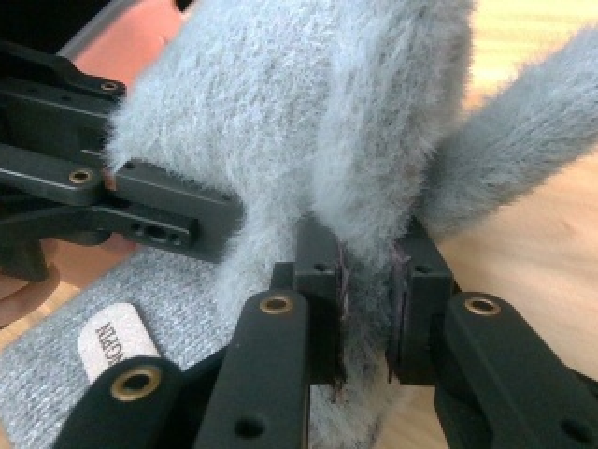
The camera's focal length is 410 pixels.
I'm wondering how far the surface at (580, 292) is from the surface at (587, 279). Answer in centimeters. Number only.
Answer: 0.8
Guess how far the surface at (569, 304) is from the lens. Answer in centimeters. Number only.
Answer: 18.1
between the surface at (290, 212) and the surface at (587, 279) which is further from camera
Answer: surface at (587, 279)
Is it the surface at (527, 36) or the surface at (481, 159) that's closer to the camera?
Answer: surface at (481, 159)
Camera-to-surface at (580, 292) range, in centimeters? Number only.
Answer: 18.2
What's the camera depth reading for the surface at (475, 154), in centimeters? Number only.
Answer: 8.7
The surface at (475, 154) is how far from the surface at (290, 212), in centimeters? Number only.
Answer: 4.3
